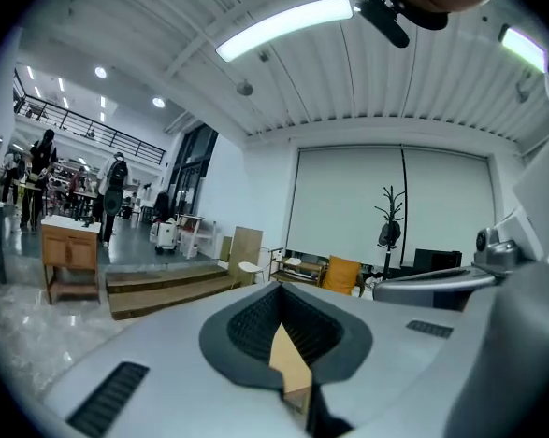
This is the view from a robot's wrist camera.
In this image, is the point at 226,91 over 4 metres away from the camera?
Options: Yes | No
No
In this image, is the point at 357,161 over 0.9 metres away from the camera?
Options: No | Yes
Yes
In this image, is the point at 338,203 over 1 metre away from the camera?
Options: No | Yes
Yes
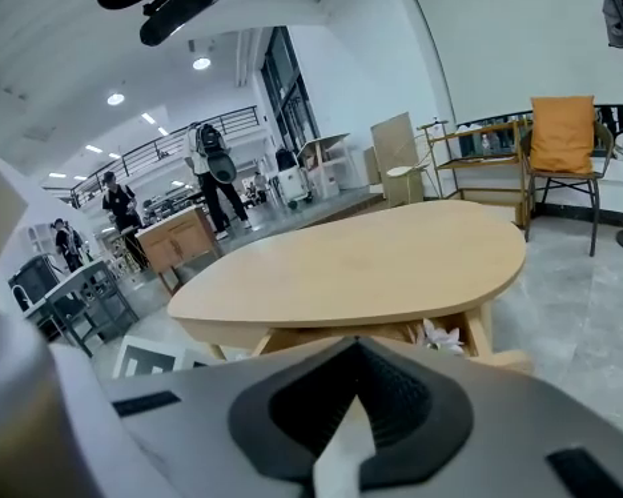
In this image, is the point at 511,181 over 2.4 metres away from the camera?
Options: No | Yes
No
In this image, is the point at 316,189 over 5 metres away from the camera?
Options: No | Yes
No
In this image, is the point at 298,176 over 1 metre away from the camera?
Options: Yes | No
Yes
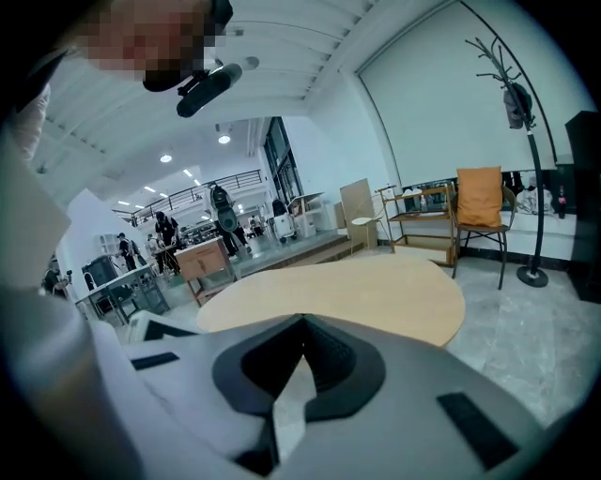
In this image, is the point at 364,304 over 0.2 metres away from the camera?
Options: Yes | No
Yes
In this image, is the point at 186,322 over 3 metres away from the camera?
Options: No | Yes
No
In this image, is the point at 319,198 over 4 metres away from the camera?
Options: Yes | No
No
